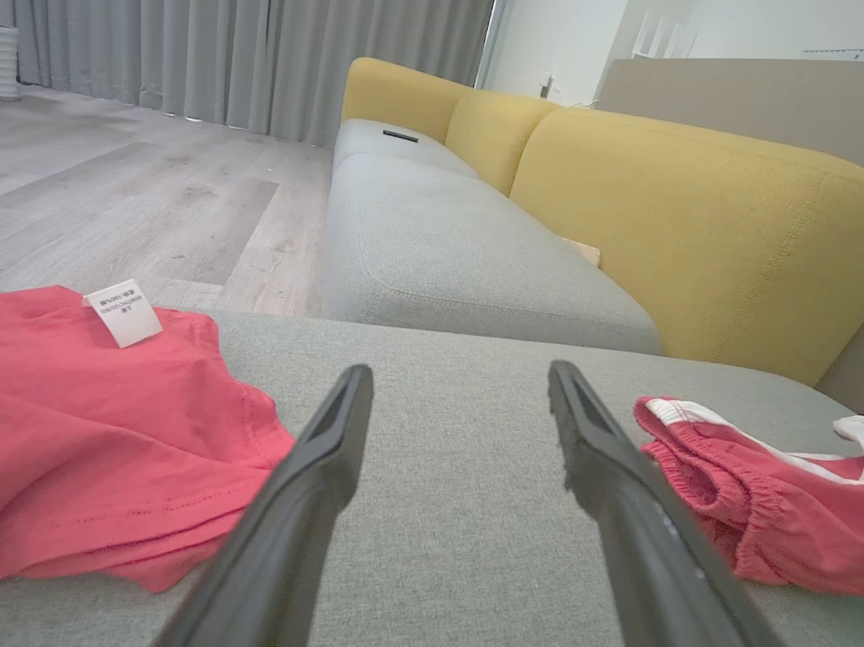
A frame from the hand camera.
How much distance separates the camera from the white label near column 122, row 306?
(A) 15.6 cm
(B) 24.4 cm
(B) 24.4 cm
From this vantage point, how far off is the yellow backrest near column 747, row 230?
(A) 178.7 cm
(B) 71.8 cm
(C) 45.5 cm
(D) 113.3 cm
(B) 71.8 cm
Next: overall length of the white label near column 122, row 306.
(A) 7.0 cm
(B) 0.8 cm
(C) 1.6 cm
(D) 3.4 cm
(D) 3.4 cm
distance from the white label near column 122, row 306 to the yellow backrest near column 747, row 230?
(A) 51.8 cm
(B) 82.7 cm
(B) 82.7 cm
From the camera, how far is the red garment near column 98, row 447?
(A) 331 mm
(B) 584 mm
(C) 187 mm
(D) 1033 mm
(C) 187 mm
